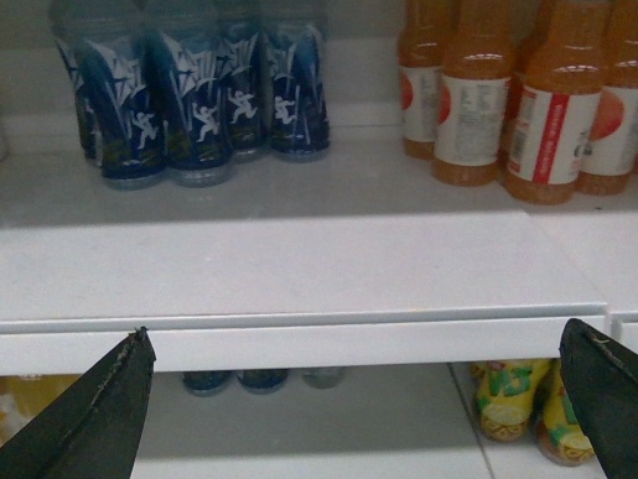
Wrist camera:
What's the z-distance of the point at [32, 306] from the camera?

It's 33.4 centimeters away.

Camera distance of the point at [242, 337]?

32.3 centimeters from the camera.

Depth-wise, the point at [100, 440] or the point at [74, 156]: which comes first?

The point at [100, 440] is nearer the lens.

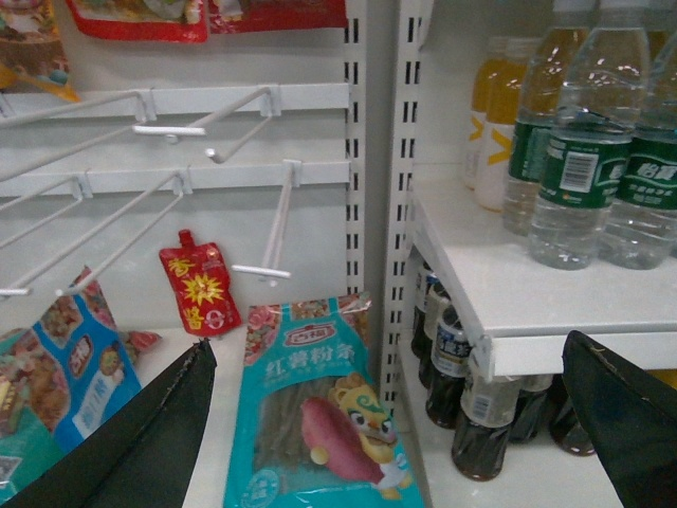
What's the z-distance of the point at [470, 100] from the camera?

It's 56.2 centimeters away.

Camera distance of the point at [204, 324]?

67.0 centimeters from the camera.

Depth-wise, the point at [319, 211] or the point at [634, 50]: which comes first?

The point at [634, 50] is nearer the lens.

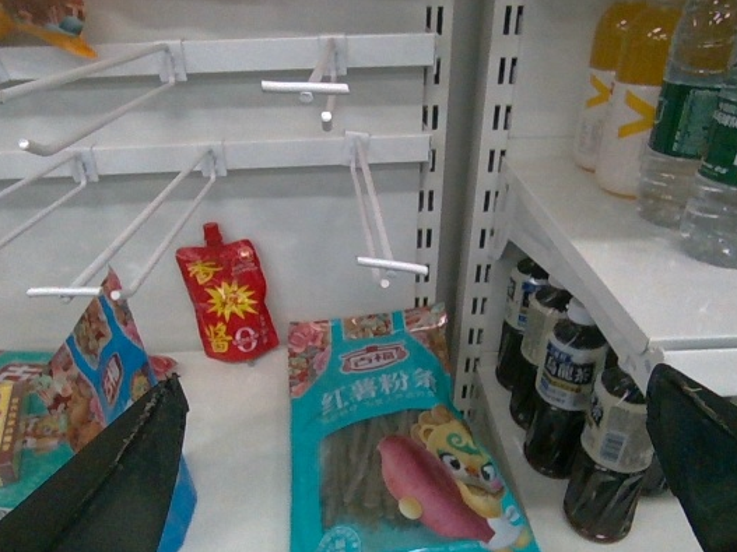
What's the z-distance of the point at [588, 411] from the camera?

It's 50.9 centimeters away.

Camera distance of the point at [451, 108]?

63.6 centimeters from the camera.

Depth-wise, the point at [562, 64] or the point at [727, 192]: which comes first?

The point at [727, 192] is nearer the lens.

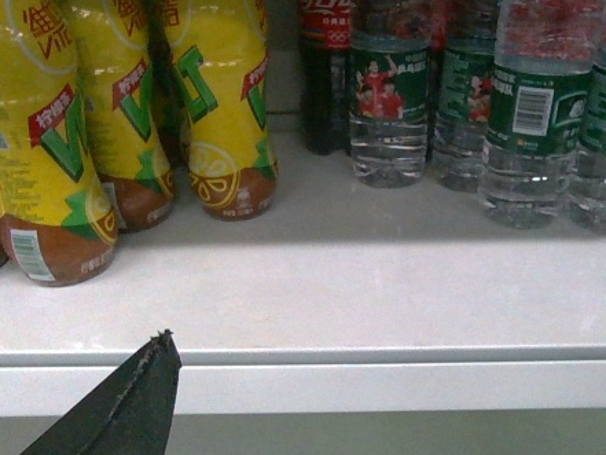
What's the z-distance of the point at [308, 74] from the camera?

It's 49.6 centimeters away.

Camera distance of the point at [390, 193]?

46.0 centimeters from the camera.

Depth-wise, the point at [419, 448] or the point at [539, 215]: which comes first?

The point at [539, 215] is nearer the lens.

